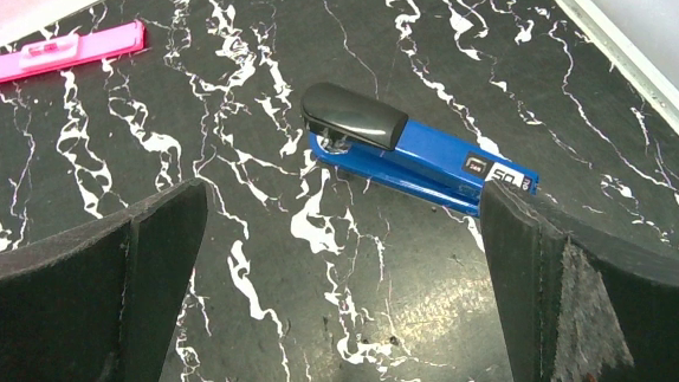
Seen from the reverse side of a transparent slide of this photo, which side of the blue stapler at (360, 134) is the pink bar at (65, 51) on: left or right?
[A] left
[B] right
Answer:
[B]
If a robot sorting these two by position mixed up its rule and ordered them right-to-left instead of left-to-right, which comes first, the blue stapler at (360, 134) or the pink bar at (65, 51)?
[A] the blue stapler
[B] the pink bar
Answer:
[A]
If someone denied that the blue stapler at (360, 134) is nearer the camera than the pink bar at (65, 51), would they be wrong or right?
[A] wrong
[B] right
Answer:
[A]
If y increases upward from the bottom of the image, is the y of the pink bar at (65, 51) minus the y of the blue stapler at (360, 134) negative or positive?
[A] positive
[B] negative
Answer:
[A]
